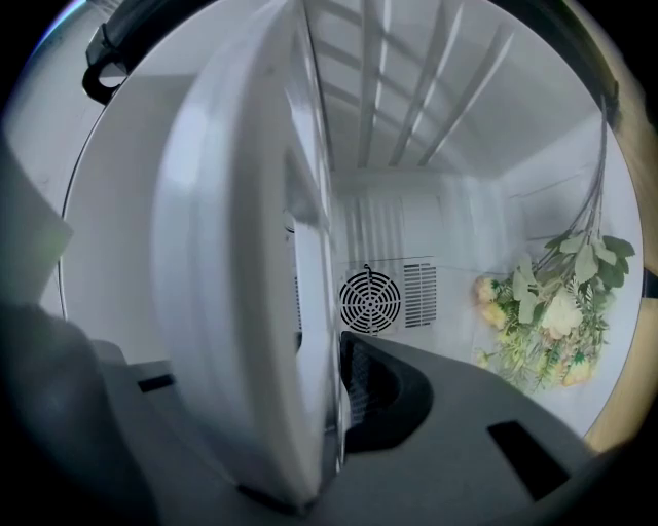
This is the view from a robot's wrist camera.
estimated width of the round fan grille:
81 millimetres
